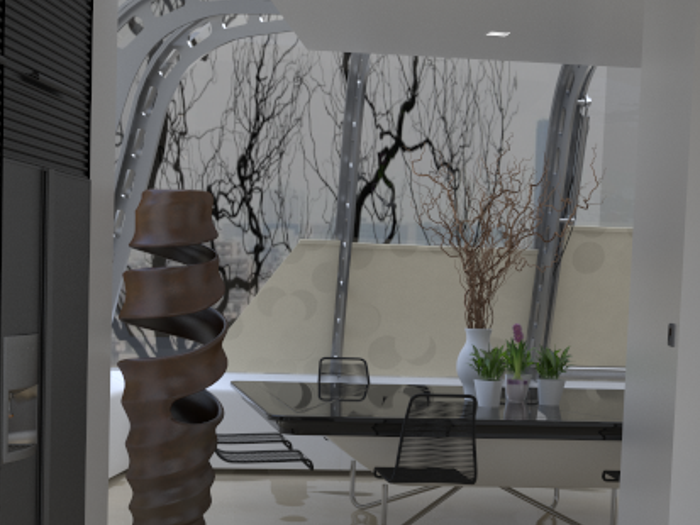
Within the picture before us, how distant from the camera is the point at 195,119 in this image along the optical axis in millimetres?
10913

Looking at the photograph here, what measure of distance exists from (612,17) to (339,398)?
2.62 metres

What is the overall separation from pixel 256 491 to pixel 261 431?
35.1 inches

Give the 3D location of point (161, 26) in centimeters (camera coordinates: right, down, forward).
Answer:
(-114, -142, 925)

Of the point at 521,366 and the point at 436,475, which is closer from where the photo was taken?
the point at 436,475

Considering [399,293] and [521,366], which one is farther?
[399,293]

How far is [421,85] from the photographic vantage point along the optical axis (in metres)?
11.0

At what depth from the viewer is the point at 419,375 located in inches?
459

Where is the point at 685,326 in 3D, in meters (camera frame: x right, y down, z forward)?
(1.00, 0.19, 4.52)

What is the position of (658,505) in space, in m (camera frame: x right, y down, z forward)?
(0.99, 0.78, 4.78)

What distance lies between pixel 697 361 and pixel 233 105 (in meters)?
6.82

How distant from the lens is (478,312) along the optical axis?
29.7ft

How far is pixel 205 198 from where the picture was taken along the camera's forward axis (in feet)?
21.7

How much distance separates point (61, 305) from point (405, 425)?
2.61 m

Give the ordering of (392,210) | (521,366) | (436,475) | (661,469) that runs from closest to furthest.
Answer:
(661,469) < (436,475) < (521,366) < (392,210)

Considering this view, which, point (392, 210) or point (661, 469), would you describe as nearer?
point (661, 469)

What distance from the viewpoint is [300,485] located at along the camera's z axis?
10525 millimetres

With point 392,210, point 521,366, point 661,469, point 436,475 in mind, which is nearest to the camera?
point 661,469

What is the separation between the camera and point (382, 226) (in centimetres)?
1135

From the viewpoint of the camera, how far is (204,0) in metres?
9.91

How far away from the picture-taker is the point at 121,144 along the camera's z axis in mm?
10714

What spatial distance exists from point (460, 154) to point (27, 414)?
6.71 metres

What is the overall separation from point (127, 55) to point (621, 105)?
3.94 meters
